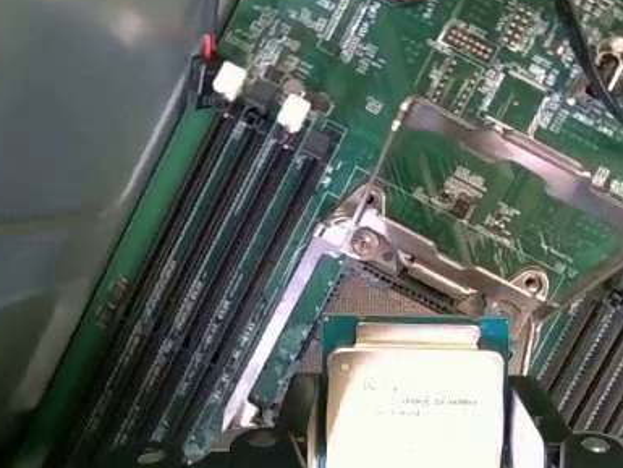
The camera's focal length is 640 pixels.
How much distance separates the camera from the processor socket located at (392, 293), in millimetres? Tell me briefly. Approximately 193 millimetres.
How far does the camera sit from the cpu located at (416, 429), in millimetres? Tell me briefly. Around 138 millimetres.
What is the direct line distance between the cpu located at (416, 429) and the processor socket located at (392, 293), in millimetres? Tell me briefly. It's about 60 millimetres.
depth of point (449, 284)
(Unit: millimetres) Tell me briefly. Around 187 millimetres.
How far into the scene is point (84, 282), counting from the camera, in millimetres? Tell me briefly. Close to 204 millimetres.
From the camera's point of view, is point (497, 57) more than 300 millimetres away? No.
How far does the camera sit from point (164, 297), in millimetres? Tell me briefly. It's 205 millimetres away.
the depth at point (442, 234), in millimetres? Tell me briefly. Estimated at 194 millimetres.
